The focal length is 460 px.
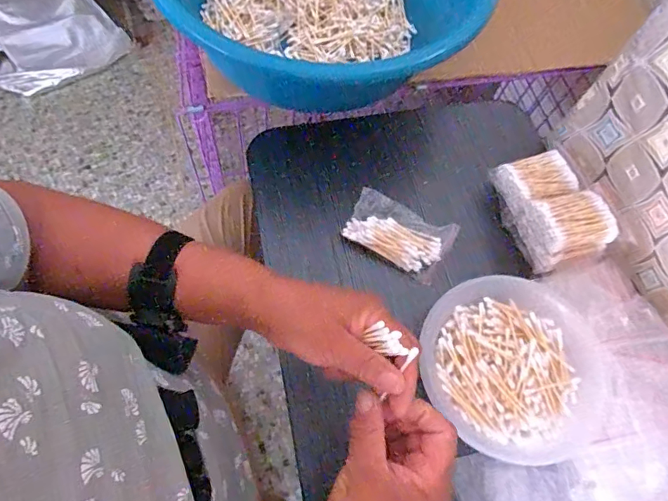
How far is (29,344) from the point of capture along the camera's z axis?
0.709 ft

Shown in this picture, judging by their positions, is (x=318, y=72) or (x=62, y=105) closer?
(x=318, y=72)

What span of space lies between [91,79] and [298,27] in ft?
2.541

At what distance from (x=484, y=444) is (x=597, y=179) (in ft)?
1.118

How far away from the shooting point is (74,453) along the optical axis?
0.214m

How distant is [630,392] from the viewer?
455 mm

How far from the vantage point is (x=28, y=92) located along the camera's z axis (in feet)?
3.608

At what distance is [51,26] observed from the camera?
111.8cm

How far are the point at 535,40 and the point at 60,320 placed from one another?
911 mm

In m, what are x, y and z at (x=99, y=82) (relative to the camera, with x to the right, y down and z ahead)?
(-0.608, -0.435, 1.138)

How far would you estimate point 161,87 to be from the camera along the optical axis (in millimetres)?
1183

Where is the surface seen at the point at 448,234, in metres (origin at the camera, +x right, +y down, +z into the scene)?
(0.125, -0.017, 0.523)

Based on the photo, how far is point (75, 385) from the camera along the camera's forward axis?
23.0 centimetres

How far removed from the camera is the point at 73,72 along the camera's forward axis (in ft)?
3.669

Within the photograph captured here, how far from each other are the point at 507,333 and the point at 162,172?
90.7 centimetres

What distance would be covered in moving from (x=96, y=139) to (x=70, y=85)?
0.510ft

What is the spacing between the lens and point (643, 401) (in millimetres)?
450

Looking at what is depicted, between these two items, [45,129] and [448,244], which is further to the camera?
[45,129]

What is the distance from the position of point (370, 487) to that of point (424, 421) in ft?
0.190

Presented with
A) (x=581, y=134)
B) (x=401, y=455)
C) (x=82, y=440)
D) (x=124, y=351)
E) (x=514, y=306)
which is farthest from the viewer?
(x=581, y=134)

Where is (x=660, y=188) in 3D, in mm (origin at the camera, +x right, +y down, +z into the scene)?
(324, -62, 488)

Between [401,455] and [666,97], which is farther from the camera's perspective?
[666,97]

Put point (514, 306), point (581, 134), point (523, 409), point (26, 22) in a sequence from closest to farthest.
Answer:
point (523, 409)
point (514, 306)
point (581, 134)
point (26, 22)
